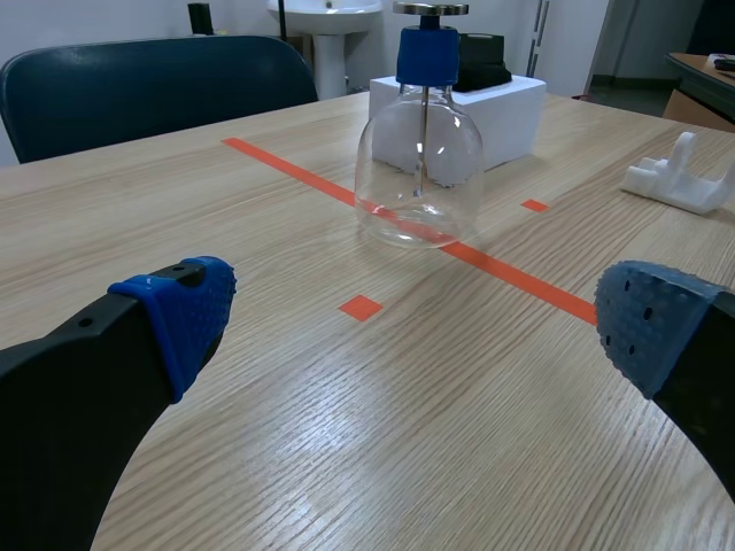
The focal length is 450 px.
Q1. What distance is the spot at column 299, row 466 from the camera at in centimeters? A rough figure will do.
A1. 20 cm

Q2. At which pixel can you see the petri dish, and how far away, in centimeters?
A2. No petri dish in this image

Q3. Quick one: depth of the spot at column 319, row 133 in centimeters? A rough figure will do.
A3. 56 cm

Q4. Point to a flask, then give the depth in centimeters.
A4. column 422, row 150, 29 cm

